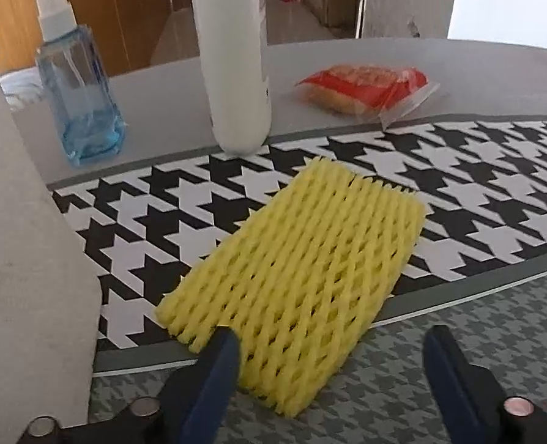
black-and-white checked cloth pixel	x=511, y=188
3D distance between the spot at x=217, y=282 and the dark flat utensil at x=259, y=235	Not found.
